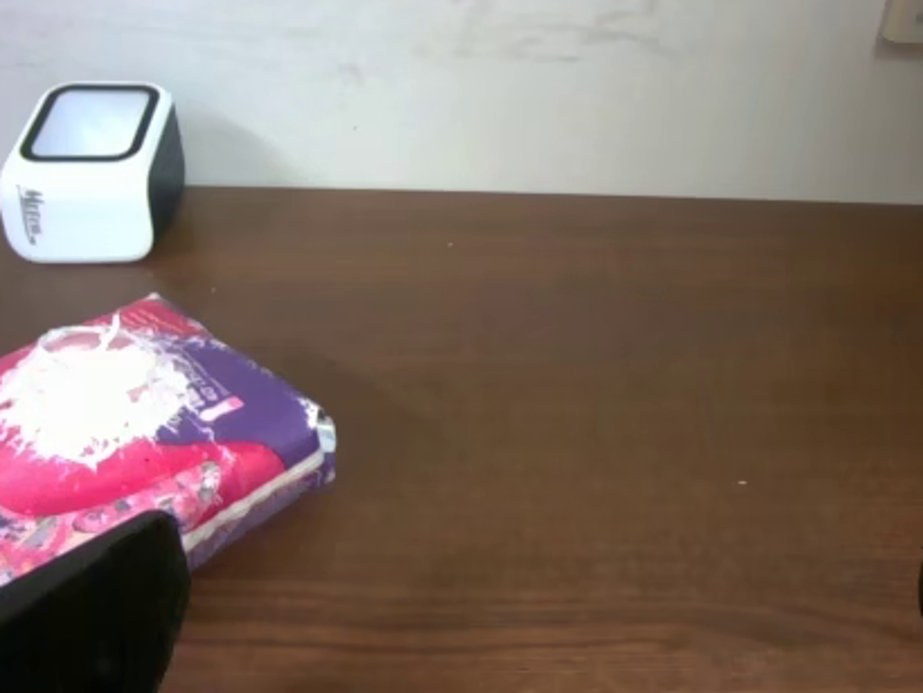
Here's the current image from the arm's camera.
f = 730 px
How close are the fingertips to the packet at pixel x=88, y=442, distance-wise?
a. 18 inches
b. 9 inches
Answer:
b
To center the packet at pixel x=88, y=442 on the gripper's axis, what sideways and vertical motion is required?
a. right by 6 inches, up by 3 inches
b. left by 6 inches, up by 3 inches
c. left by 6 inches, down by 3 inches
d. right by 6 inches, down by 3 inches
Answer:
c
